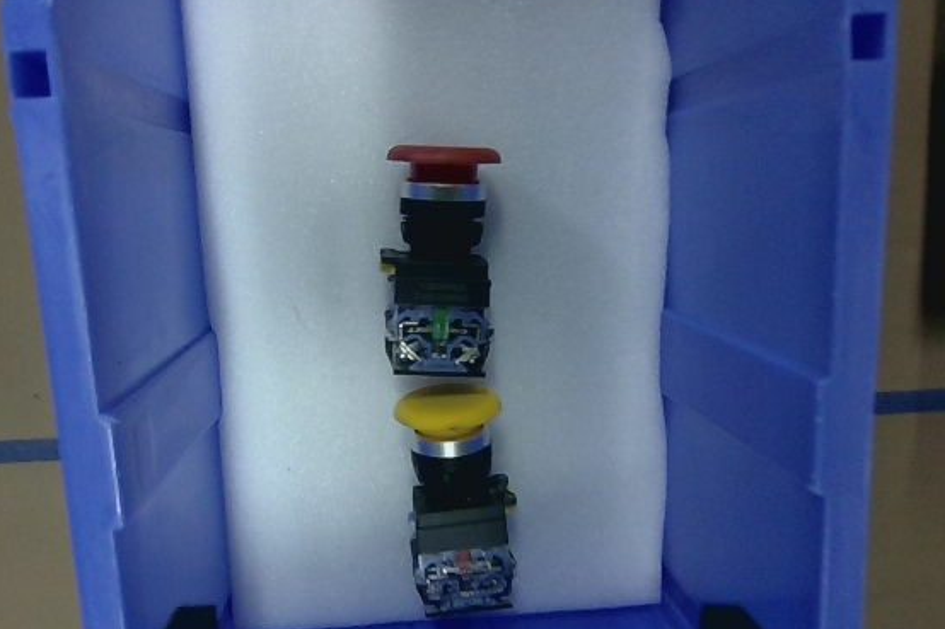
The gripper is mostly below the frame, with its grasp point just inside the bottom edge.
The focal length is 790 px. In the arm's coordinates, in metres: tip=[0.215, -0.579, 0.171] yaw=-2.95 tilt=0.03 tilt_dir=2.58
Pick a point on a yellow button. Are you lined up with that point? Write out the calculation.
Yellow button: at (442, 411)
Where the gripper would land: (434, 457)
Gap right in the picture ≈ 0.003 m
Gap up in the picture ≈ 0.016 m
Picture right, in the arm's axes = (cos(yaw), sin(yaw)) = (cos(-2.95), sin(-2.95)) = (-0.982, -0.190)
Picture up, in the arm's axes = (-sin(yaw), cos(yaw)) = (0.190, -0.982)
Move = gap right × picture right + gap up × picture up = 0.003 × (-0.982, -0.190) + 0.016 × (0.190, -0.982) = (0.000, -0.016) m
Goal = tip + move = (0.215, -0.579) + (0.000, -0.016) = (0.215, -0.595) m
Length of the move = √(0.000² + (-0.016)²) = 0.016 m
Lined up (within 0.02 m)? 0.016 < 0.02, so yes
